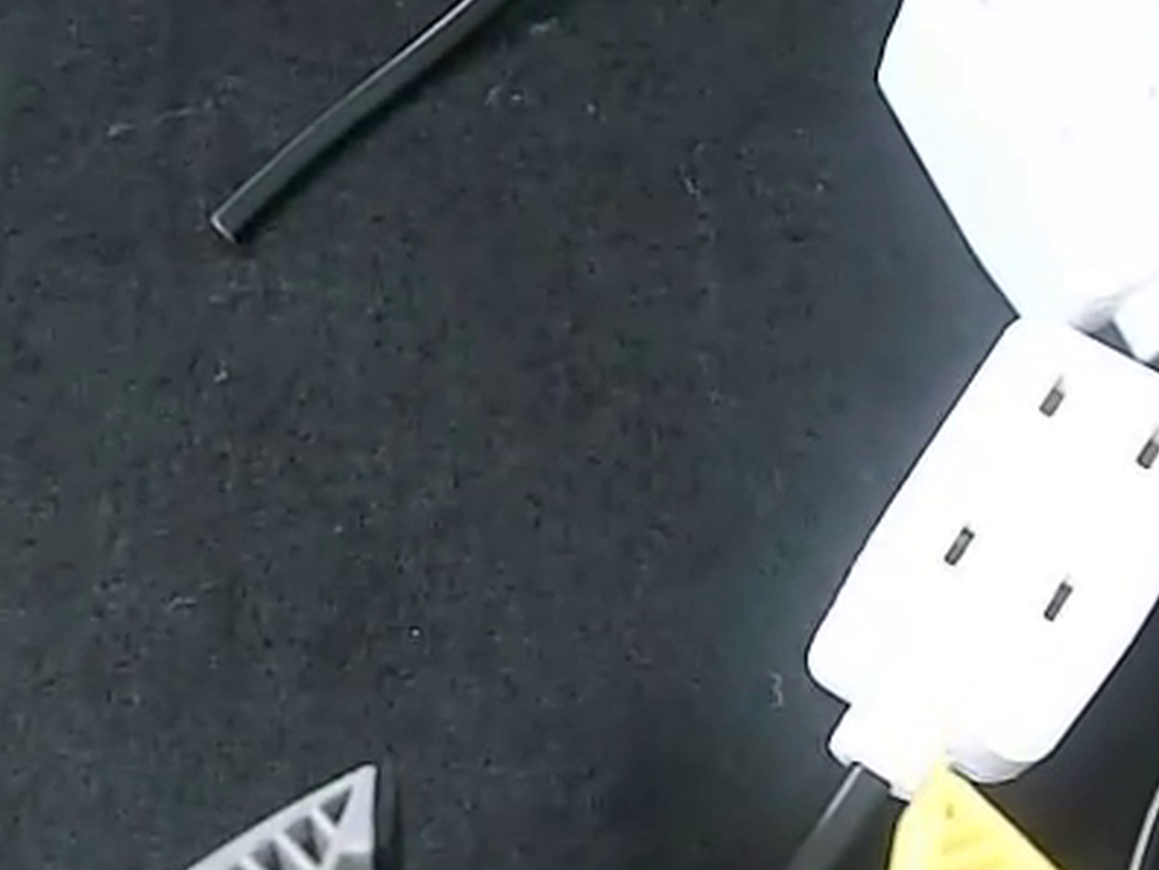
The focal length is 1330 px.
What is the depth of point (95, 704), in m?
0.181
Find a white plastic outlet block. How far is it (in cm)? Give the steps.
Pixel: (1011, 569)
Edge pixels: (885, 777), (1138, 365)
Size in pixels = √((1138 - 885)² + (777 - 365)²) = 483 px
Physical size ≈ 5.6 cm
Depth = focal length × physical size / size in pixels = 1330 × 5.6 / 483 = 15.4 cm
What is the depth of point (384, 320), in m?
0.193
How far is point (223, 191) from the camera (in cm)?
20.4
